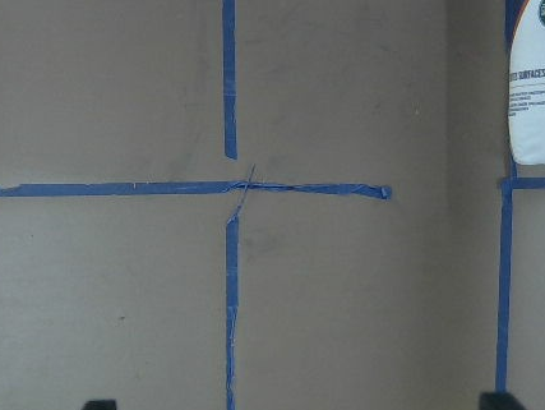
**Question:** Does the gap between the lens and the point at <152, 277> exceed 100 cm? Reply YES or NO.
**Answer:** NO.

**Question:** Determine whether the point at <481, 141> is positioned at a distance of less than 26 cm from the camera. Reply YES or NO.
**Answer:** NO.

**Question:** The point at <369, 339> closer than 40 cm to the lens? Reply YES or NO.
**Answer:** NO.

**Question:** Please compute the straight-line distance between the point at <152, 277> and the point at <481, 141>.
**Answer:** Approx. 30.1 cm.

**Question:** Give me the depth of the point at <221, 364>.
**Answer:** Approx. 50.8 cm.

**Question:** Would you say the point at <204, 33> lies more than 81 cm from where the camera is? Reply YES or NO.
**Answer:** NO.

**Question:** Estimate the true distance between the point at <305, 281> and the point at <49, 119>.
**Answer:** Approx. 25.1 cm.

